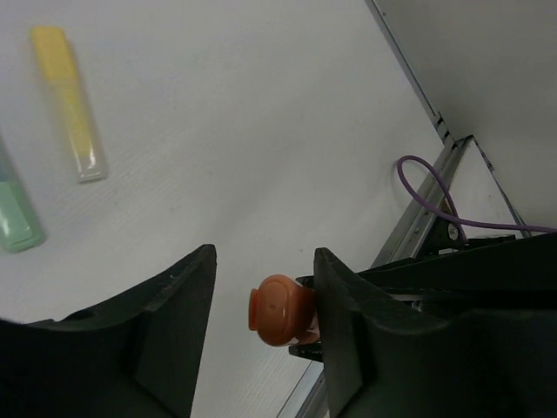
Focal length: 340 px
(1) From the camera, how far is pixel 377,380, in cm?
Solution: 6.0
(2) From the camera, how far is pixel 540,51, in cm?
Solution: 53.8
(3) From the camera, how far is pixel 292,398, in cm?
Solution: 34.5
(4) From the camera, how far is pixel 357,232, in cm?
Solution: 43.3
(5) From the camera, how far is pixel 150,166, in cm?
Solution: 29.4
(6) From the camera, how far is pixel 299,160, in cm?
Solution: 39.5
